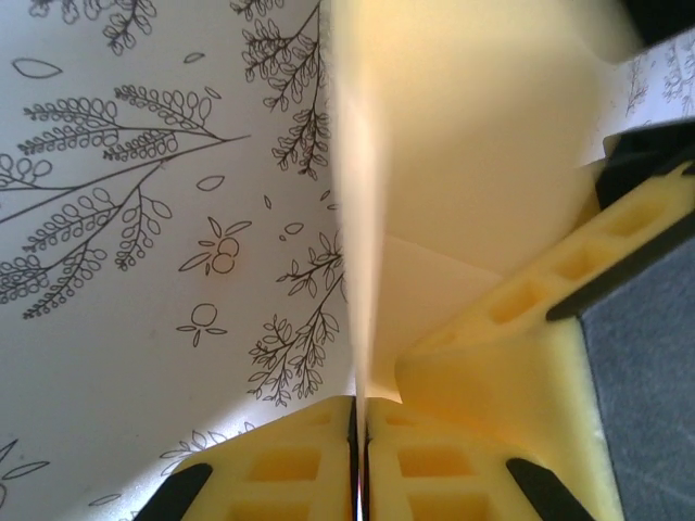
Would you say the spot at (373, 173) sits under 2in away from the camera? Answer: No.
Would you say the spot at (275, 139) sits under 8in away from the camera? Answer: Yes.
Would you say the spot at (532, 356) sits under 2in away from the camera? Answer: No.
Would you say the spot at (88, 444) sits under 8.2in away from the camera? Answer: Yes.
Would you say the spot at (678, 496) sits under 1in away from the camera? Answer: No.
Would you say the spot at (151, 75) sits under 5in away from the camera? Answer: Yes.
